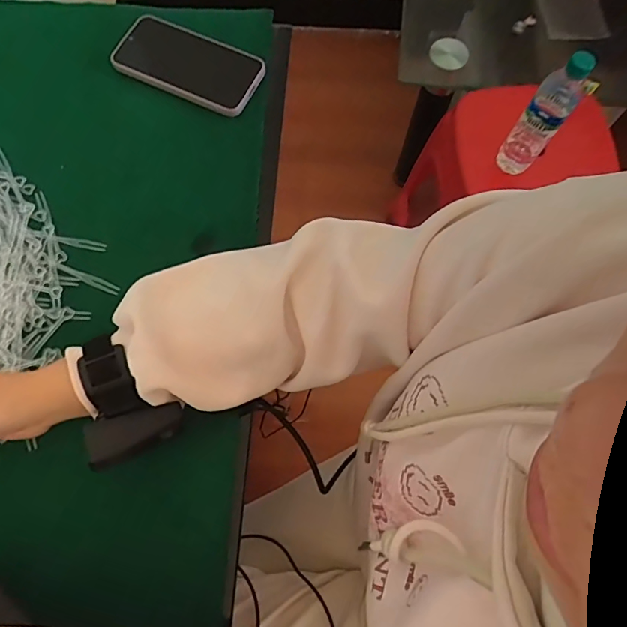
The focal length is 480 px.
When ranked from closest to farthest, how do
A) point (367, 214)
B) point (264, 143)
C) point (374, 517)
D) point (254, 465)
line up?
point (374, 517)
point (264, 143)
point (254, 465)
point (367, 214)

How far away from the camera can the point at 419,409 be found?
0.326 meters

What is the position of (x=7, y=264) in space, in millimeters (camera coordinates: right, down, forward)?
(-290, -47, 451)

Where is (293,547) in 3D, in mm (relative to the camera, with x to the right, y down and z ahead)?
(-25, 293, 593)

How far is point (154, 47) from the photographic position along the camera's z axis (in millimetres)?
523

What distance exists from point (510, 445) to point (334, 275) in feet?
0.547

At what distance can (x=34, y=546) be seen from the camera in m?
0.418

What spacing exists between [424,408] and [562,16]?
0.933 m

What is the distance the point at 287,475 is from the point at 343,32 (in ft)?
4.458

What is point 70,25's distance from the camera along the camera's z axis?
21.50 inches

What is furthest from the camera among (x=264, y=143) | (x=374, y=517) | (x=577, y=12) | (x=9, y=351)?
(x=577, y=12)

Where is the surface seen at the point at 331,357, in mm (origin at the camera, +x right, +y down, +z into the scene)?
(14, 34, 369)

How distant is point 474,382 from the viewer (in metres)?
0.288

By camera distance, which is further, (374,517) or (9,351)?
(9,351)

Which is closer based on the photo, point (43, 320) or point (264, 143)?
point (43, 320)

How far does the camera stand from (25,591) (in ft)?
1.321

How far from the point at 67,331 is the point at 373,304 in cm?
28.9

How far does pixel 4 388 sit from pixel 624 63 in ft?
3.404

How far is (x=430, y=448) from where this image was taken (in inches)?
11.38

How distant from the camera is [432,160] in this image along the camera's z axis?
1021mm

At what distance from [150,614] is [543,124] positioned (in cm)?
79.0

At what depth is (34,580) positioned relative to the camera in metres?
0.409

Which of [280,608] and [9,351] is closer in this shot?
[9,351]
